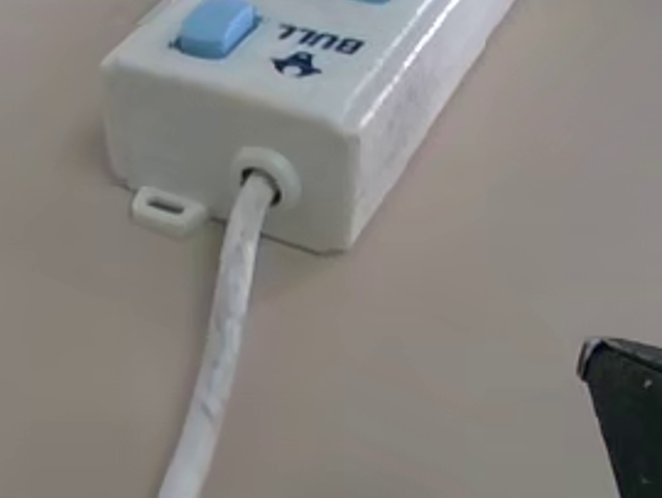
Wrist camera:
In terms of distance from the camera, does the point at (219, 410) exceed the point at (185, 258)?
nope
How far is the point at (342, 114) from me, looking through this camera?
18 centimeters
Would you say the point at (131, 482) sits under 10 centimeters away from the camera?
nope
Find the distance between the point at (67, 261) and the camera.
20 centimeters
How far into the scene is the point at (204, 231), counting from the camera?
20 centimeters
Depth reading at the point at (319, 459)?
16 centimeters
